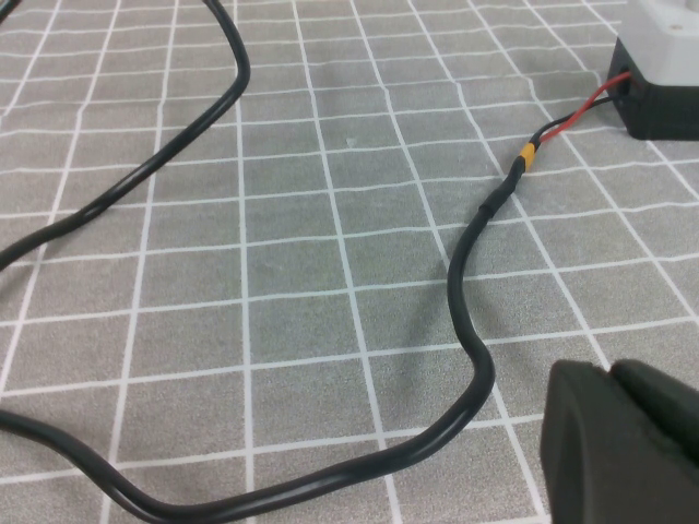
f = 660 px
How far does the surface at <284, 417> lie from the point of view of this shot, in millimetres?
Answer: Around 252 mm.
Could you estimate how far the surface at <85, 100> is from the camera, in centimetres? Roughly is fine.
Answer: Around 44 cm.
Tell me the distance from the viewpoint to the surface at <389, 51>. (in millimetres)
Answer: Around 468 mm.
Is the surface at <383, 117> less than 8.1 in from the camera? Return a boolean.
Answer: False
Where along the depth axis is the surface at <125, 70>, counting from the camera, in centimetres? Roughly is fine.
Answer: Around 47 cm.
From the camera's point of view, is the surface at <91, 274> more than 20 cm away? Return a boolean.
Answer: True
